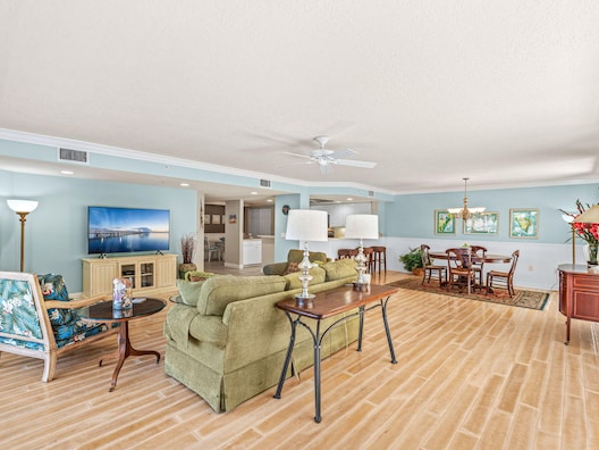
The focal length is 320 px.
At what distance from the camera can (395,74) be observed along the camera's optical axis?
220cm

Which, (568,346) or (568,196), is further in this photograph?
(568,196)

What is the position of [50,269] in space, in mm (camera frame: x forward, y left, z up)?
(4917, 3943, -707)

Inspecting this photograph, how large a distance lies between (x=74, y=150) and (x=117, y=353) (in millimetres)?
2514

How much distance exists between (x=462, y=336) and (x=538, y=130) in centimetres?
244

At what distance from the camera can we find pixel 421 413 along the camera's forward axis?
2.39 meters

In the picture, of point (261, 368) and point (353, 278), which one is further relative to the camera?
point (353, 278)

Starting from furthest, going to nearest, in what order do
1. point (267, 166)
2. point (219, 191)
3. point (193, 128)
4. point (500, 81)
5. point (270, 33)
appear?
point (219, 191)
point (267, 166)
point (193, 128)
point (500, 81)
point (270, 33)

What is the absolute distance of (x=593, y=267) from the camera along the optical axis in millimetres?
4062

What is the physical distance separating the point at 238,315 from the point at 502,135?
11.2 feet

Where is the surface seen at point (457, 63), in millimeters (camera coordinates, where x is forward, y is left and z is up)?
(2056, -980, 1009)

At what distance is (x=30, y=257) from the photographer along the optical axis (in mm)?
4742

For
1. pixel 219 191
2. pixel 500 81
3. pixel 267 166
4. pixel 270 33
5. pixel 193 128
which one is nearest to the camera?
pixel 270 33

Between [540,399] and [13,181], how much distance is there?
667 centimetres

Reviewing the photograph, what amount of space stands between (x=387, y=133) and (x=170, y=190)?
4509mm

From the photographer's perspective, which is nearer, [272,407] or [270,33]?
[270,33]

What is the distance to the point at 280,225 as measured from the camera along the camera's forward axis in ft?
25.3

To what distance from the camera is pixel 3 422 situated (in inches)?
81.1

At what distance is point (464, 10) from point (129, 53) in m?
1.84

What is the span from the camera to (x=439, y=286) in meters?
6.96

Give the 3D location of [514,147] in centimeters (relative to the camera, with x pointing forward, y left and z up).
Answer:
(418, -267, 98)

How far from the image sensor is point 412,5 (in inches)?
59.4

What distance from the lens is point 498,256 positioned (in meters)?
6.73
